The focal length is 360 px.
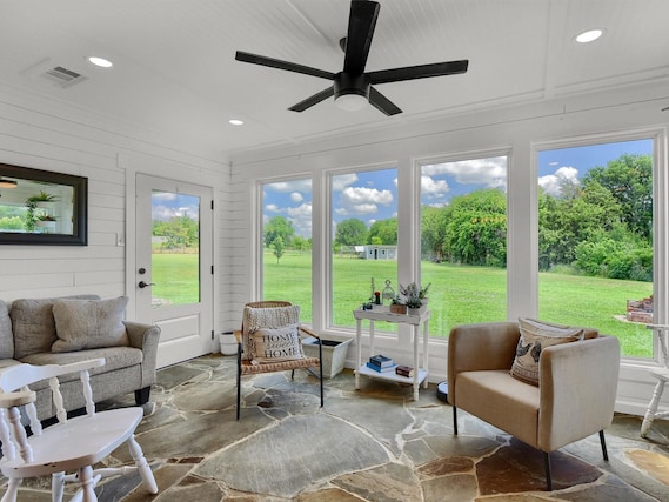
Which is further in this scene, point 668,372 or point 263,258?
point 263,258

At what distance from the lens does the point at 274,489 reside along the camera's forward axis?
1938mm

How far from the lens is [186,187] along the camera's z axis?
14.0ft

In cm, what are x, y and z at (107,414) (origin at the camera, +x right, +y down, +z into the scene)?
(-117, 84, 191)

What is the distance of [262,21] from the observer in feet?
6.76

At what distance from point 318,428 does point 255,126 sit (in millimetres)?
2898

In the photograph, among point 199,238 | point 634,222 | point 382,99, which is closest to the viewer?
point 382,99

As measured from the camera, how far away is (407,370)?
10.5ft

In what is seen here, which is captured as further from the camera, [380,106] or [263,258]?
[263,258]

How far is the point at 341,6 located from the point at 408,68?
0.48m

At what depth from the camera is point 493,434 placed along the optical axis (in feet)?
8.08

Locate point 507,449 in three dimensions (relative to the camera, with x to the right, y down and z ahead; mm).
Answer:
(1115, 1280, 2270)

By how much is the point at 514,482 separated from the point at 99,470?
86.5 inches

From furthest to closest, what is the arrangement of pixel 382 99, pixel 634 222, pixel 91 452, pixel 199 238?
1. pixel 199 238
2. pixel 634 222
3. pixel 382 99
4. pixel 91 452

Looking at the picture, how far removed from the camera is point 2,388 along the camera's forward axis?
1.57 m

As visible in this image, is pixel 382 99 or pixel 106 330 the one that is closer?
pixel 382 99

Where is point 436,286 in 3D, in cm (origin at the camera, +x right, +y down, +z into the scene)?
(105, 36, 364)

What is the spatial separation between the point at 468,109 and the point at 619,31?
1.25 metres

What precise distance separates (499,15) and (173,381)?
3908 millimetres

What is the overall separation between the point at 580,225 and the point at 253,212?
3.63m

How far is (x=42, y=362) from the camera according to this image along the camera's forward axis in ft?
8.70

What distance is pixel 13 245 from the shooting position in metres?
2.95

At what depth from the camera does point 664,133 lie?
2654 mm
